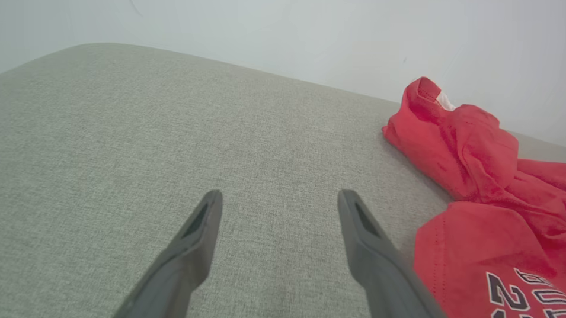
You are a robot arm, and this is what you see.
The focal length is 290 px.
Measured from the camera, pixel (109, 38) is 62 cm away.
In this photo, of pixel (292, 137) and pixel (87, 169), the more distant one is pixel (292, 137).
Pixel (458, 264) sits 17 cm from the camera.
From the camera, pixel (487, 66) is more distant than pixel (523, 261) by 44 cm.
The camera sees pixel (341, 141) at a depth of 30 cm.
As the crow flies, pixel (292, 137) to pixel (458, 264) is 18 cm.
